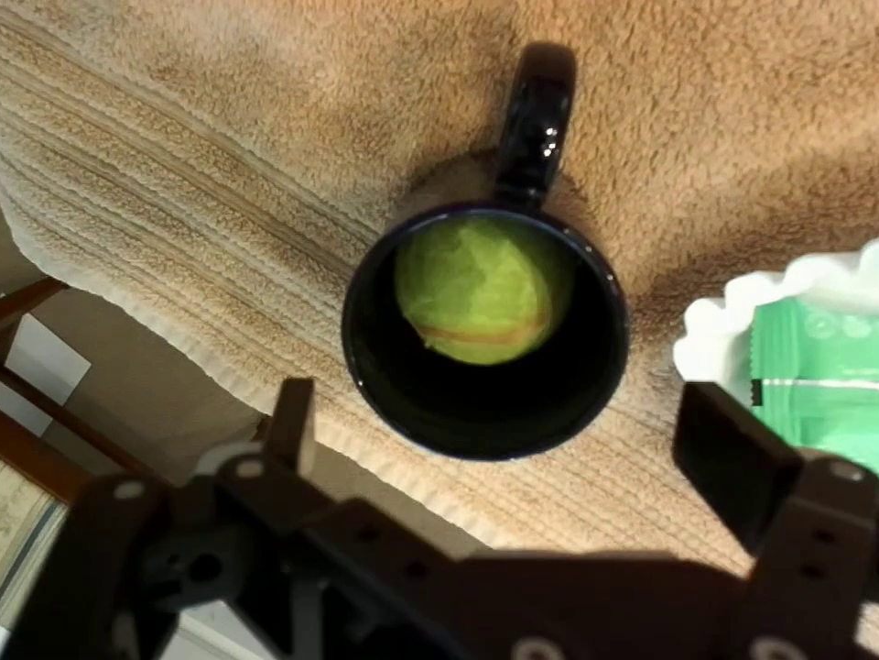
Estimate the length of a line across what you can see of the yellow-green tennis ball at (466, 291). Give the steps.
Real span ≈ 5.5 cm
Edges: (394, 291), (571, 291)
Apparent span = 571 − 394 = 177 px
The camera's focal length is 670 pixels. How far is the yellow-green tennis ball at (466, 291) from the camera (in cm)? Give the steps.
Distance = focal length × real span ÷ apparent span = 670 × 5.5 ÷ 177 = 20.8 cm
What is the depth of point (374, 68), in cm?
25.9
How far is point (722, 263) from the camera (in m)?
0.26
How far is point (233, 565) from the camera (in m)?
0.12
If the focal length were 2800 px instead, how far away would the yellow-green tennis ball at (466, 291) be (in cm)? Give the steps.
Distance = focal length × real span ÷ apparent span = 2800 × 5.5 ÷ 177 = 87.0 cm
